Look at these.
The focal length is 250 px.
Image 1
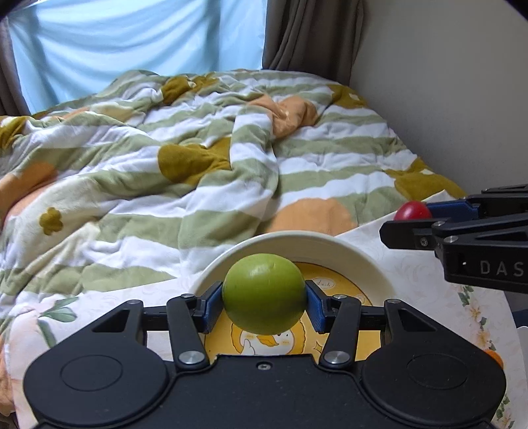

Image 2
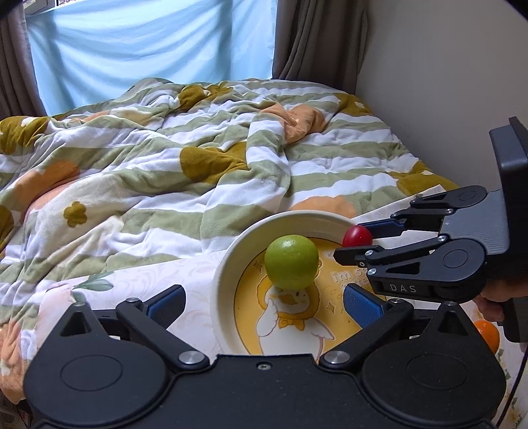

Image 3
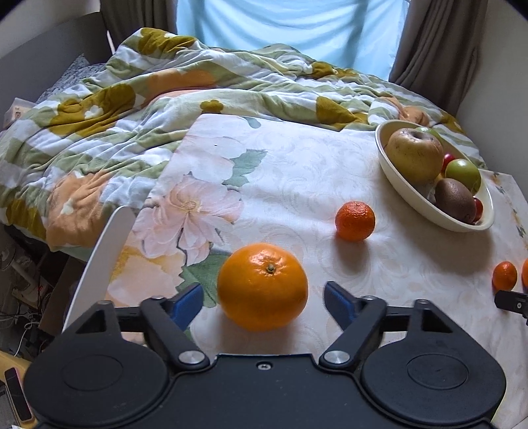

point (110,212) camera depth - 44.3 cm
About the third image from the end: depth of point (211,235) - 39.6 cm
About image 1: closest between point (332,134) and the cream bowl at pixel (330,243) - The cream bowl at pixel (330,243)
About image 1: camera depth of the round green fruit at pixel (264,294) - 11.6 cm
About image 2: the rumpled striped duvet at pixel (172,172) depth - 54.9 cm
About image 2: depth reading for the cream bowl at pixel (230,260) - 22.8 cm
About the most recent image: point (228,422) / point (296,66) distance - 110.8 cm
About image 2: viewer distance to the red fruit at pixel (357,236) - 21.5 cm
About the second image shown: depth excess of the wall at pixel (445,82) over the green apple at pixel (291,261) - 38.1 cm
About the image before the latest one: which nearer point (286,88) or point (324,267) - Point (324,267)
